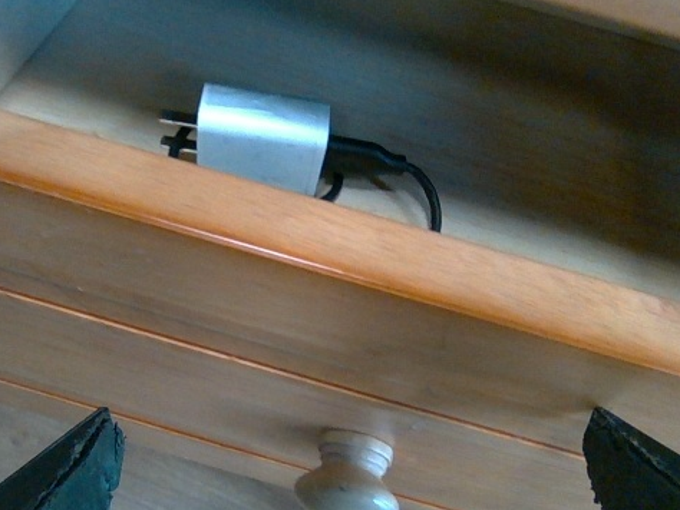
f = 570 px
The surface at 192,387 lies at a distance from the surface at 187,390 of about 0.004 m.
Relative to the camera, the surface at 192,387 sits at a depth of 0.127 m.
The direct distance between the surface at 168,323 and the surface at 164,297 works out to 0.009 m.
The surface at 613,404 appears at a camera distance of 0.097 m.
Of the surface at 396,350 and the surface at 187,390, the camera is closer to the surface at 396,350.
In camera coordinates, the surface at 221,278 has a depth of 0.087 m.
